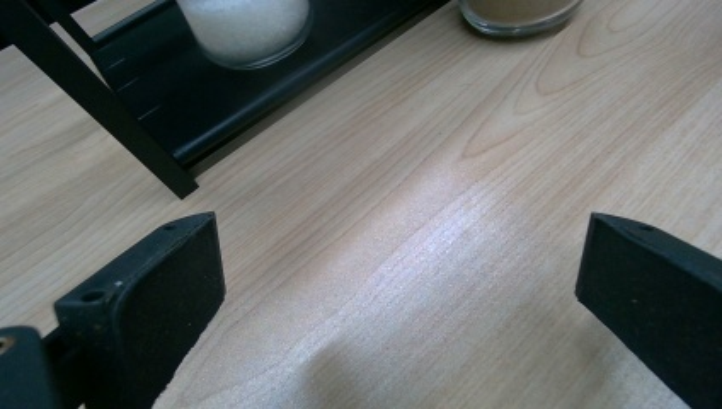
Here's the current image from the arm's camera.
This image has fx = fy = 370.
### Which is nearer in depth, the spot at pixel (693, 41) or the spot at pixel (469, 331)?
It's the spot at pixel (469, 331).

### Camera distance of the spot at pixel (45, 312), in inches?
5.9 inches from the camera.

### The spot at pixel (450, 75) vs the spot at pixel (263, 394), which is nearer the lens?
It's the spot at pixel (263, 394).

### Which is at a greater distance from the camera, the spot at pixel (45, 307) or the spot at pixel (498, 40)?
The spot at pixel (498, 40) lies farther out.

### Distance of the spot at pixel (693, 41) relative to the spot at pixel (469, 331), in inches?
My estimate is 6.0 inches.

